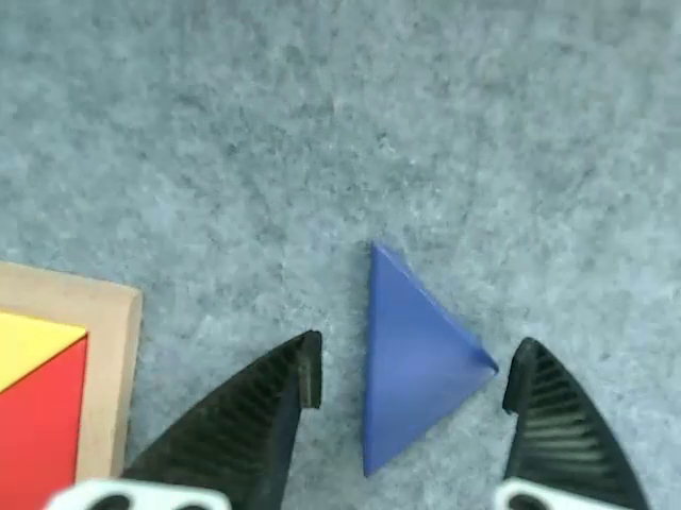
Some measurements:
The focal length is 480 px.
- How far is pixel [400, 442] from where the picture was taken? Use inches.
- 5.2 in
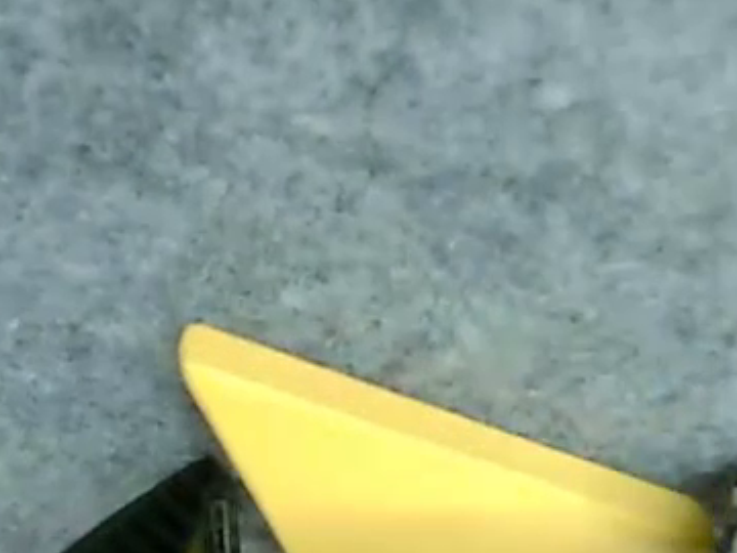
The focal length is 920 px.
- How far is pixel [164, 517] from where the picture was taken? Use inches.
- 4.2 in
